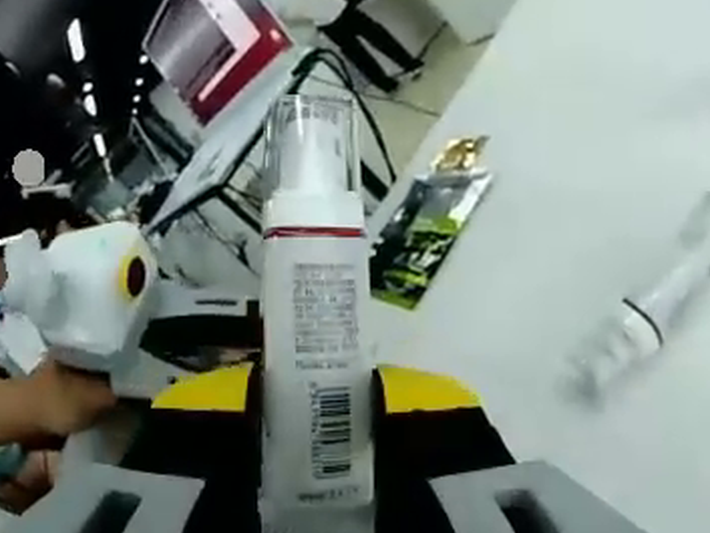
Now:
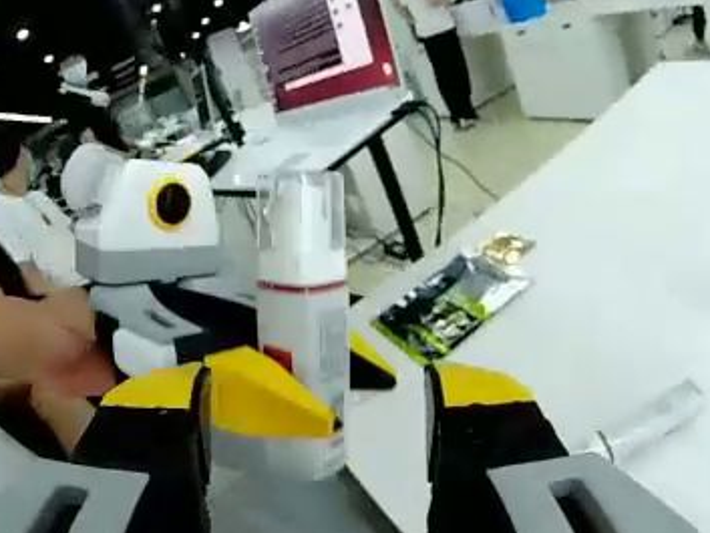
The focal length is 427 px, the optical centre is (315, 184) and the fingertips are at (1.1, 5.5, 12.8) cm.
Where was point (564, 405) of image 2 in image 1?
[572, 285]
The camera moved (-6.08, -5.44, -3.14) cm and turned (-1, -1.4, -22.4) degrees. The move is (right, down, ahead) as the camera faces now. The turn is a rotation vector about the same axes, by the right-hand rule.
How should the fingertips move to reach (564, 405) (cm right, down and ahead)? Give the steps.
In image 1: (572, 285)
Lens distortion: too large to triangulate
Depth: about 25.7 cm
Right of the camera: about 19.3 cm
Down from the camera: about 17.2 cm
From the fingertips = (right, down, depth) - fingertips = (19.3, 17.2, 25.7) - (1.1, 5.5, 12.8) = (18.2, 11.7, 12.9) cm
Is that point where the fingertips would close? no
